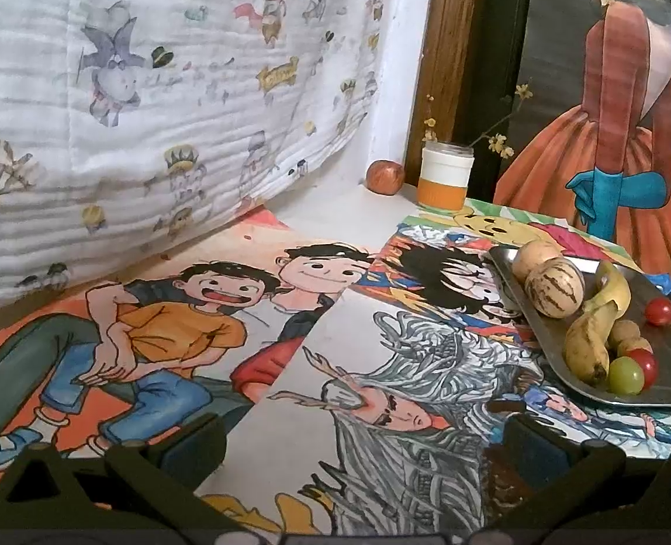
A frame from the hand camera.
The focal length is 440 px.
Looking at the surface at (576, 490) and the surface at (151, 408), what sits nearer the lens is the surface at (576, 490).
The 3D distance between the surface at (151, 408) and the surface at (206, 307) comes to 0.104 meters.
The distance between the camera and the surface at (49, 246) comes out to 0.199 meters.
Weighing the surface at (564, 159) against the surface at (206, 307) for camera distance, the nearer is the surface at (206, 307).
